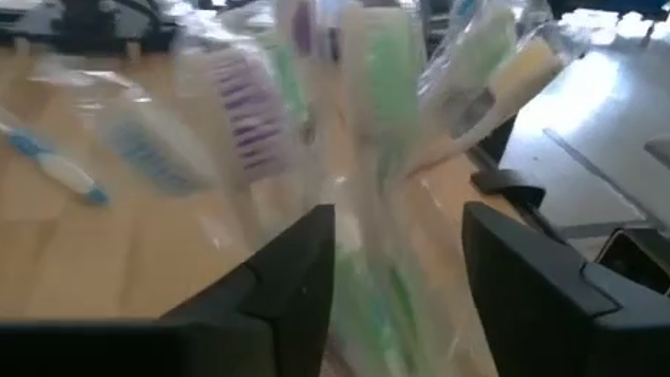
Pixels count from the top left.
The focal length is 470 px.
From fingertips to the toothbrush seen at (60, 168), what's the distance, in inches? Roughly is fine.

Roughly 12 inches.

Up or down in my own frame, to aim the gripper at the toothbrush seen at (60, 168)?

Down.

